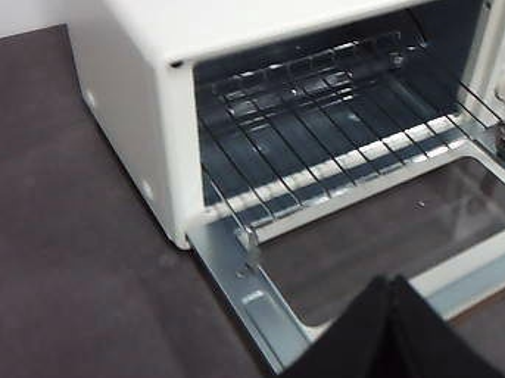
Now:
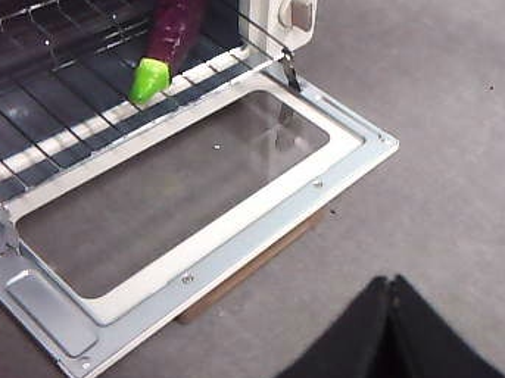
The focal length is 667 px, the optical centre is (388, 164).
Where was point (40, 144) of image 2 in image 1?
[284, 179]
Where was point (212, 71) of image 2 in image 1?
[431, 132]
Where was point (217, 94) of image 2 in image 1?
[432, 155]
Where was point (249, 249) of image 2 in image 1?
[451, 308]
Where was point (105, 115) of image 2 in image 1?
[338, 160]
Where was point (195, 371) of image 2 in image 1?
out of view
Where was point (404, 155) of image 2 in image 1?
out of view
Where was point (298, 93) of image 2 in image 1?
out of view
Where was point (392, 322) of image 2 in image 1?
on the gripper
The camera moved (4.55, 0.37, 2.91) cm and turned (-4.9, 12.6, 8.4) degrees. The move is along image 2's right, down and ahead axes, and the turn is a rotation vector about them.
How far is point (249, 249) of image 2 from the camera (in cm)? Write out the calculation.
Match in image 1: (451, 308)
Lens distortion: small
Corrected for the turn = (451, 308) rotated by (4.9, -12.6, -8.4) degrees = (320, 249)
Parallax in x = 320 − 249 = 71 px
Pixels from centre = 320 − 388 = -68 px
Depth = (focal length × move right − pixels from centre × move ahead) ÷ parallax = (667 × 4.55 − (-68) × 2.91) ÷ 71 = (3034.85 − (-197.88)) ÷ 71 = 3232.73 ÷ 71 = 45.5 cm
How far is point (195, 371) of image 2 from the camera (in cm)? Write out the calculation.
Match in image 1: out of view, so can't triangulate
Estimated depth ≈ 43.6 cm
